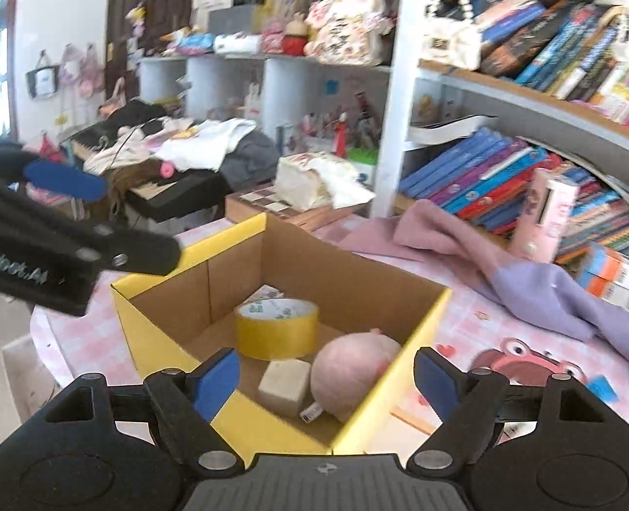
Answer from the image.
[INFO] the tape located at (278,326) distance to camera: 34.9 cm
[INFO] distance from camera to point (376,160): 77.8 cm
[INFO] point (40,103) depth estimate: 175.0 cm
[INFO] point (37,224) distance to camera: 9.2 cm
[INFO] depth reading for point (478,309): 50.4 cm
